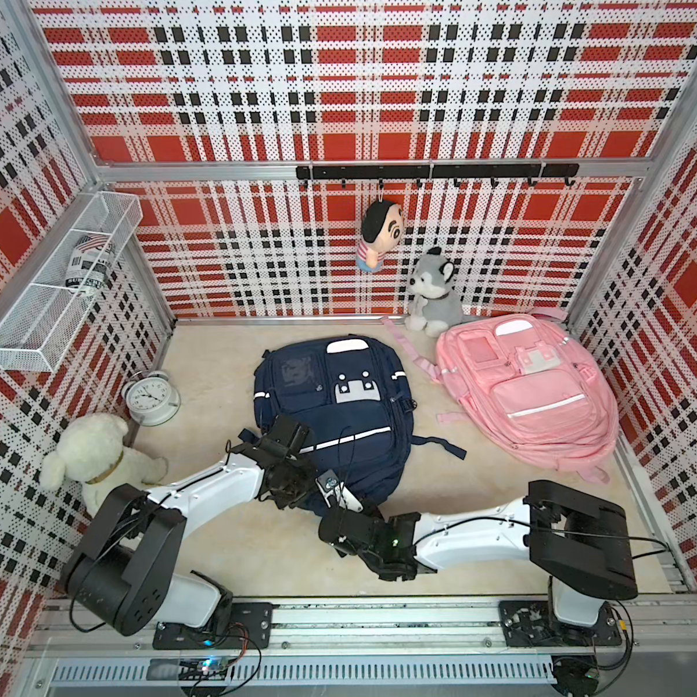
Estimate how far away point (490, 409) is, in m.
0.98
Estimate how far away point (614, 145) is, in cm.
89.4
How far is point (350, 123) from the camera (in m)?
0.86
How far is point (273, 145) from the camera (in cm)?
89.3
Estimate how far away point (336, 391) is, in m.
1.03
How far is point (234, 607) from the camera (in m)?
0.76
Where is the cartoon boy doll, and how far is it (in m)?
(382, 221), 0.918 m
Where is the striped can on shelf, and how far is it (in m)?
(90, 262), 0.761 m
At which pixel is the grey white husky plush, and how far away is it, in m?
(434, 304), 1.128 m
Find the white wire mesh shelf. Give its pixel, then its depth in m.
(36, 335), 0.696 m
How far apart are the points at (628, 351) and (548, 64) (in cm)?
66.0
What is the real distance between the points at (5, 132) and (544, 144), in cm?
99.6
